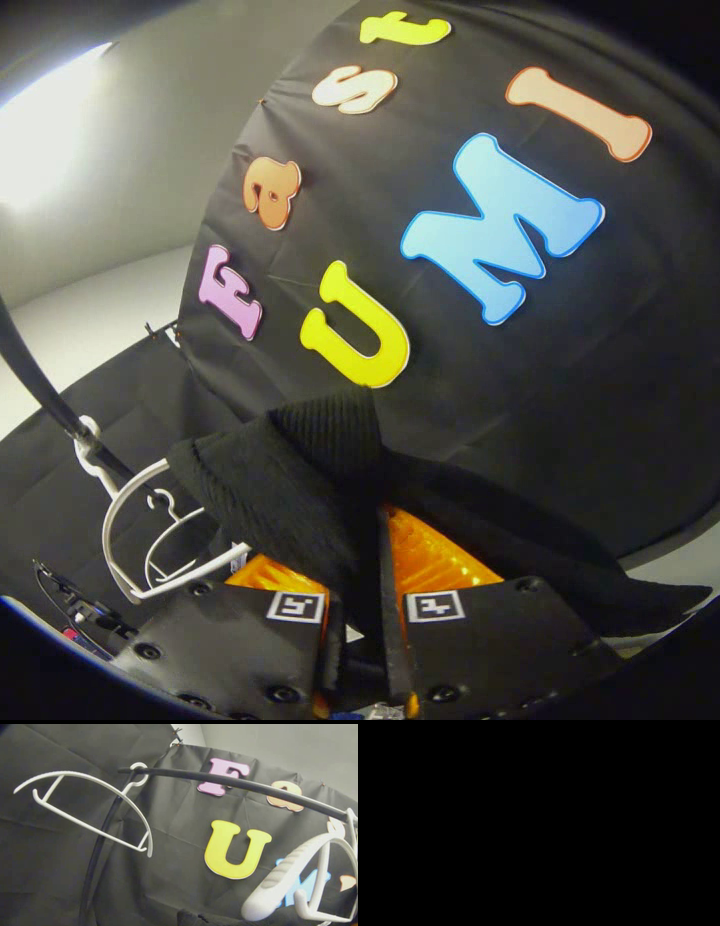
(1) If I'm looking through this camera, how far away is the spot at (174, 803)? Roughly is fine. Spell it out.
Solution: Ninety-eight centimetres.
(2) Judging from the image, how far is the black rail at (258, 789) from the spot at (237, 826)? Roughly is fine. Spell it out.
Solution: Sixty-one centimetres.
(3) i need the depth for the black rail at (258, 789)
Roughly is fine. Spell it out.
Solution: Twenty-three centimetres.
(4) What is the Euclidean distance between the spot at (272, 818) and the spot at (174, 803)? Roughly is fine. Spell it out.
Solution: Fifty-eight centimetres.
